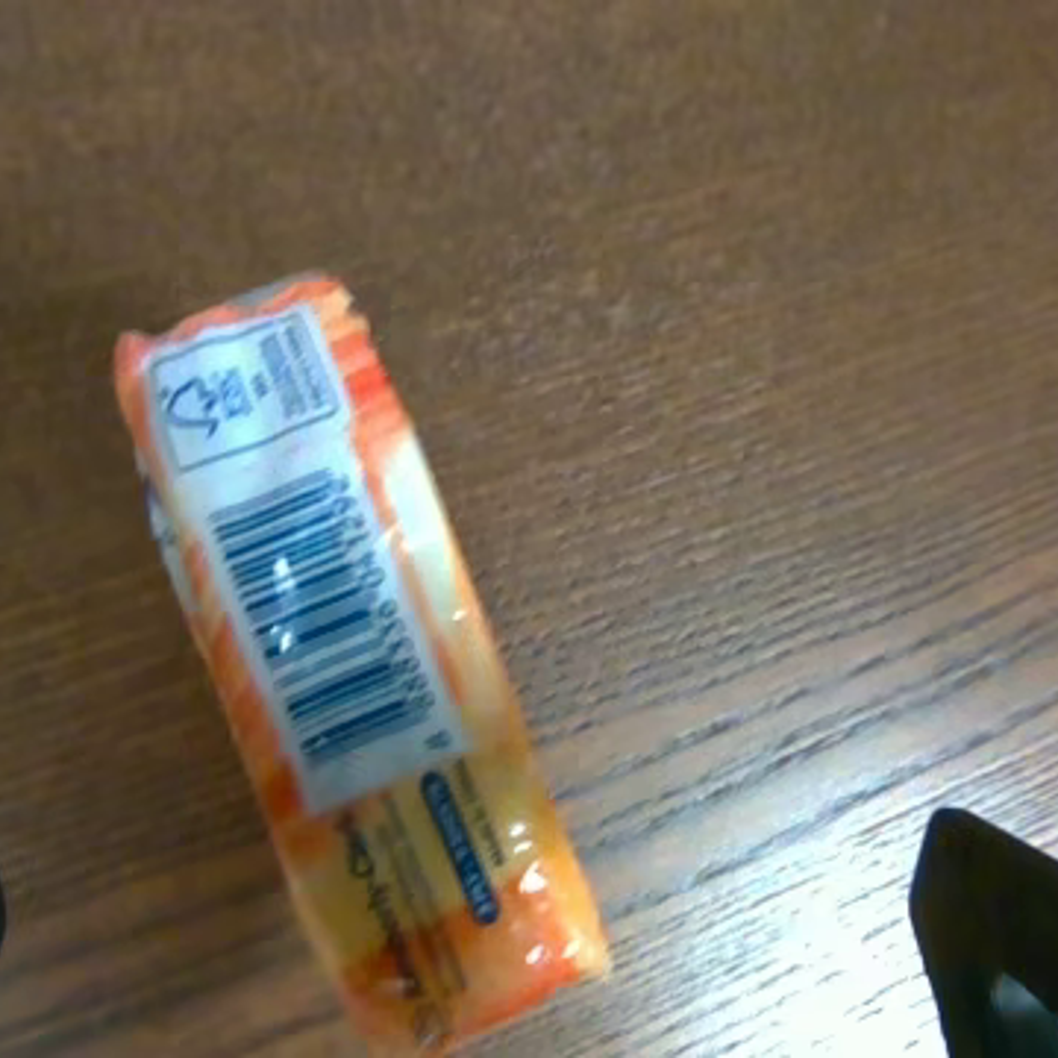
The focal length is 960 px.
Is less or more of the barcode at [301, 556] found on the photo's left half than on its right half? More.
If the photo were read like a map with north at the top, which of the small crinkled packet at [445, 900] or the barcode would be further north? The barcode.
